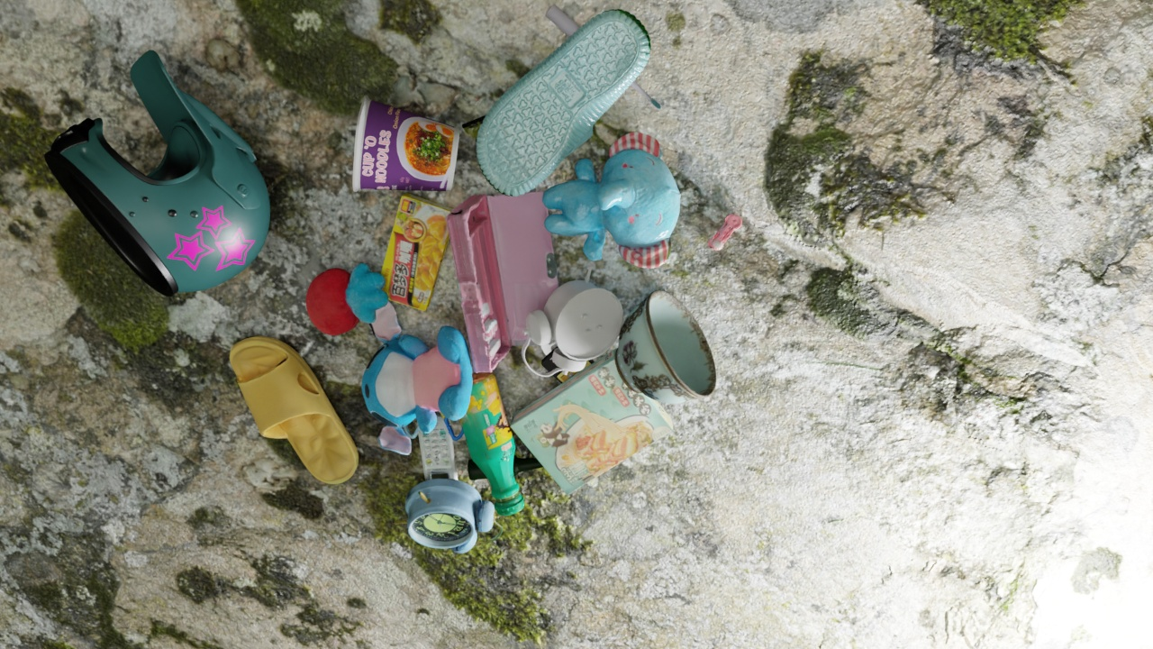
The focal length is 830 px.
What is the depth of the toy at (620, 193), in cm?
107.1
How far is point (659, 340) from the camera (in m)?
1.090
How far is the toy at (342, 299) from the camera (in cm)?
115.4
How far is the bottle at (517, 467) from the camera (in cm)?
126.5
